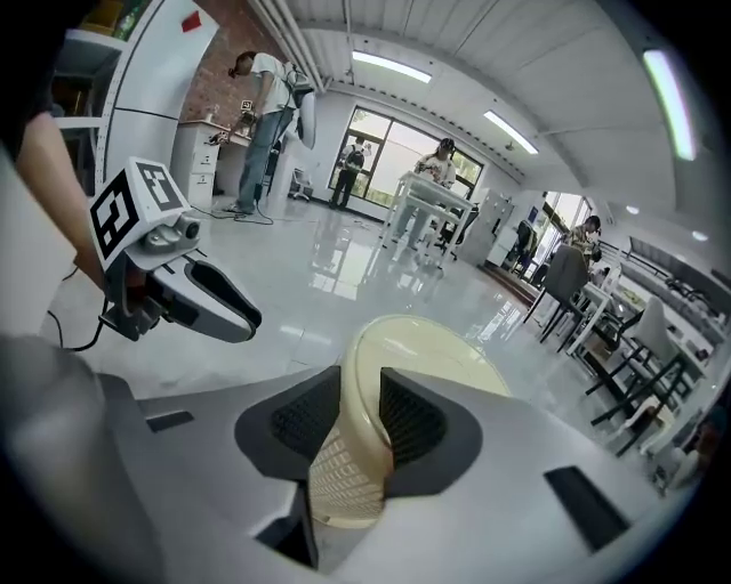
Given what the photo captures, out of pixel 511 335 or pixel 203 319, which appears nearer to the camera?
pixel 203 319

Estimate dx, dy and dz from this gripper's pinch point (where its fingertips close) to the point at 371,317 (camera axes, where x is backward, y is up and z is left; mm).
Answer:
(-526, -62, -41)

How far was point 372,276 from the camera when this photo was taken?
3.220 ft

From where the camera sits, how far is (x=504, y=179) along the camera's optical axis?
3287mm

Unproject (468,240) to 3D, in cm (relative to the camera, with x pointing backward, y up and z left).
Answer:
(-364.7, 110.9, -251.8)

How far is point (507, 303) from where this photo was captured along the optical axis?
175.6 cm

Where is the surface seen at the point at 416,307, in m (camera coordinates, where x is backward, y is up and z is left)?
(-0.829, -0.102, -0.265)

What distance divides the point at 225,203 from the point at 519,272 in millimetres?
6887

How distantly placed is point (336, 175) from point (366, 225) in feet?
6.54

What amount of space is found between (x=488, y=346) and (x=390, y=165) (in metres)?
4.30

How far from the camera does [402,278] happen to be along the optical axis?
112.1 centimetres

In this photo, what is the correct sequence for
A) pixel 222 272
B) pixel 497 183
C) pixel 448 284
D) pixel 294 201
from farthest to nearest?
pixel 497 183 → pixel 294 201 → pixel 448 284 → pixel 222 272

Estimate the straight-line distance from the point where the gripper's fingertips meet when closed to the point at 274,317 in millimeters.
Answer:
436

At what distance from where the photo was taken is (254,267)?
2.116 ft

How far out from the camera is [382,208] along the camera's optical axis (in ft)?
12.76

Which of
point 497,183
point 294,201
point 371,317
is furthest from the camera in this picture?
point 497,183

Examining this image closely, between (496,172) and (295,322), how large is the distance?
5.43 metres

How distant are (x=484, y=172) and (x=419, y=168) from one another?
10.258 feet

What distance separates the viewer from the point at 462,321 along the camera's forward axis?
87.9 cm

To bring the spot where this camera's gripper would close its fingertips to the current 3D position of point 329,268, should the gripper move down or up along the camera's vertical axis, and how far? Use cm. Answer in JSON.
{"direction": "up", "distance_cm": 14.7}

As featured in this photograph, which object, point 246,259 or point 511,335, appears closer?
point 246,259

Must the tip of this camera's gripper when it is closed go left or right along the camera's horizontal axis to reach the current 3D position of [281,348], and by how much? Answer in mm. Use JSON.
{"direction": "left", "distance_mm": 192}

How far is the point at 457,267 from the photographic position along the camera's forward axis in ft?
8.19

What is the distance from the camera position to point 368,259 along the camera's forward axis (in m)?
1.23

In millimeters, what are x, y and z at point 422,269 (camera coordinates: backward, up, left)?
(-1514, 155, -539)

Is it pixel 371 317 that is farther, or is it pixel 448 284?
pixel 448 284

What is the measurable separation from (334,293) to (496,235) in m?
4.66
